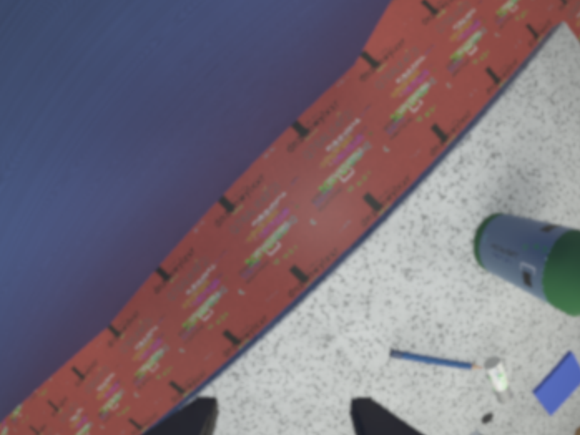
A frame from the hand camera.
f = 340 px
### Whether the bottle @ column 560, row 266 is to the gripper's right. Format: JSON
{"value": true}

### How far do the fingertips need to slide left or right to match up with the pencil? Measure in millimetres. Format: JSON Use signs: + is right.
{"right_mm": 158}

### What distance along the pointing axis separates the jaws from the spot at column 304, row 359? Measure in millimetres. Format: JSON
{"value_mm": 221}

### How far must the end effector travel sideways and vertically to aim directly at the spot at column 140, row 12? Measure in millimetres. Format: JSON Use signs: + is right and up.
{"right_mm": -74, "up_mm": 161}

